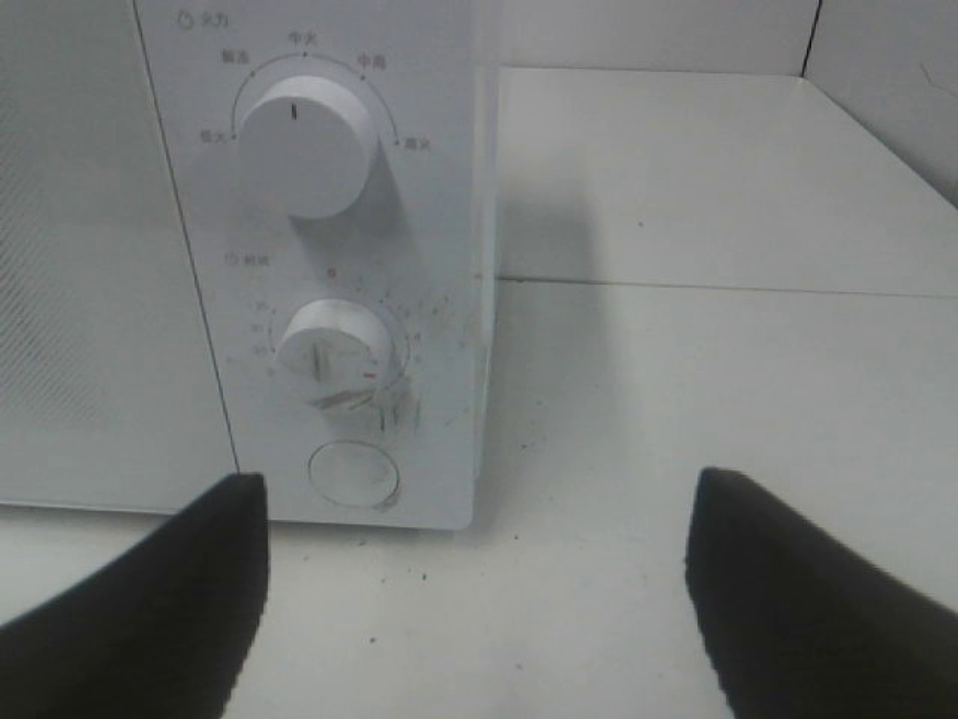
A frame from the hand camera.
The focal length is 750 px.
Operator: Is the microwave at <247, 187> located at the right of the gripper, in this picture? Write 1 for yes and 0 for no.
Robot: 0
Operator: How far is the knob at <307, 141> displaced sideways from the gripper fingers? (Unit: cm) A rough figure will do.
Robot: Left 4cm
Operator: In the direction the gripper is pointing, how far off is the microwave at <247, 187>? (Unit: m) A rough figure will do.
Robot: Around 0.13m
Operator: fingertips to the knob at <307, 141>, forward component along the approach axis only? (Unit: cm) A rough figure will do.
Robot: Around 11cm
